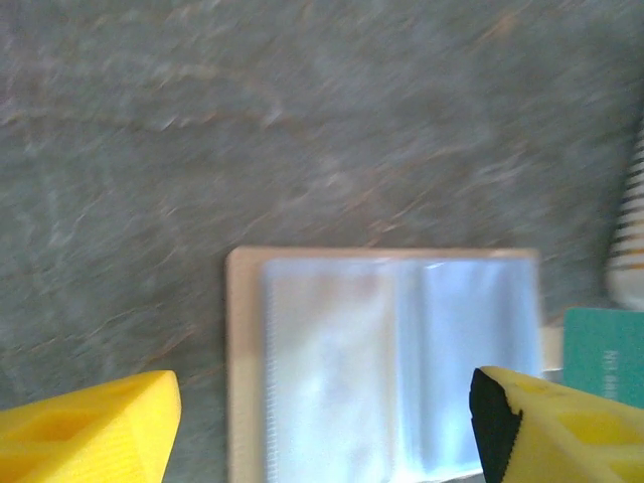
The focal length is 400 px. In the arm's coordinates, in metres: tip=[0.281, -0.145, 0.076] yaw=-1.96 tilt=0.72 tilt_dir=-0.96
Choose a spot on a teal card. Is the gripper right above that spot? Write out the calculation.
Teal card: at (604, 357)
Where the gripper would land: (253, 354)
Error right in the picture: about 0.081 m
Error up in the picture: about 0.003 m
Picture right, in the arm's axes = (cos(yaw), sin(yaw)) = (cos(-1.96), sin(-1.96)) = (-0.379, -0.925)
Picture up, in the arm's axes = (-sin(yaw), cos(yaw)) = (0.925, -0.379)
Move = error right * picture right + error up * picture up = 0.081 * (-0.379, -0.925) + 0.003 * (0.925, -0.379) = (-0.028, -0.076) m
New position = tip + move = (0.281, -0.145) + (-0.028, -0.076) = (0.253, -0.221) m
Length of the move = sqrt((-0.028)^2 + (-0.076)^2) = 0.081 m
Lined up (within 0.02 m)? 0.081 >= 0.02, so no
